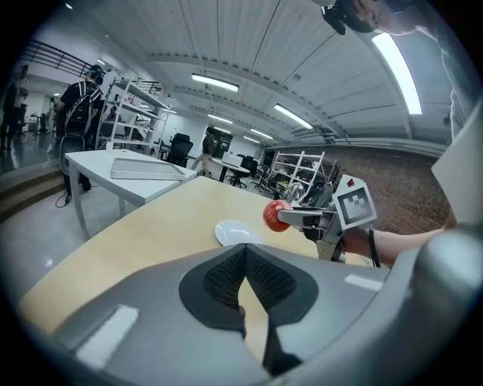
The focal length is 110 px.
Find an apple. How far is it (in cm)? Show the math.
Location: (275, 215)
Edge pixels: (274, 231), (279, 199)
Apparent span = √((279 − 274)² + (231 − 199)²) = 32 px
True span ≈ 7.9 cm
Depth = focal length × true span / apparent span = 110 × 7.9 / 32 = 27.2 cm
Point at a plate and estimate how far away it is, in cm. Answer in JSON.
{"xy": [235, 232], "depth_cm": 34.4}
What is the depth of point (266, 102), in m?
2.879
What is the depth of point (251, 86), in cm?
230.3
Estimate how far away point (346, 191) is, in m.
0.156
